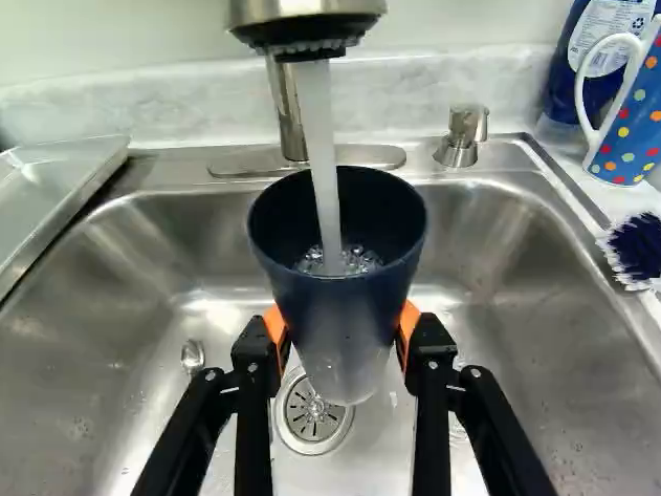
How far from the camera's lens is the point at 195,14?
31.4 cm

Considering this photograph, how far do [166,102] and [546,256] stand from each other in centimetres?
52.0

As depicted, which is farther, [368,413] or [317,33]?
[368,413]

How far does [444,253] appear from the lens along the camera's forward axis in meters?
0.361

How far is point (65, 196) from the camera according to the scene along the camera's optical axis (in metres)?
0.291

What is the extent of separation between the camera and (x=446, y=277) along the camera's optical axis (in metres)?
0.385

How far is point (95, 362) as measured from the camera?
30.9 centimetres

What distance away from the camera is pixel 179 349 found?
39.1cm

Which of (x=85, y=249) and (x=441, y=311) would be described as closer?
(x=85, y=249)

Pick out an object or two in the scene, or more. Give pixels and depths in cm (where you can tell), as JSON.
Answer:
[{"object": "dark blue cup", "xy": [337, 296]}, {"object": "shiny metal tap", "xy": [309, 13], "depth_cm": 6.7}, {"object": "silver metal sink", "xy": [132, 302], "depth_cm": 36.6}]

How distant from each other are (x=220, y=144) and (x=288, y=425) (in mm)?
424

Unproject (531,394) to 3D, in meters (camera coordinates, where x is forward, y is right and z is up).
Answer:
(0.260, 0.226, -0.165)

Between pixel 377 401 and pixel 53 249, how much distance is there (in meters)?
0.427

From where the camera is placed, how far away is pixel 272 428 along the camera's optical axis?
0.329 meters

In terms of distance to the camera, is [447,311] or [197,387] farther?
[447,311]

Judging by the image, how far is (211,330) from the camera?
1.344ft

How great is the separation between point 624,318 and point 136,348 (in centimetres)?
55.3

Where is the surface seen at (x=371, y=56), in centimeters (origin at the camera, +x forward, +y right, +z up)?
(32.5, 5.2, 24.4)
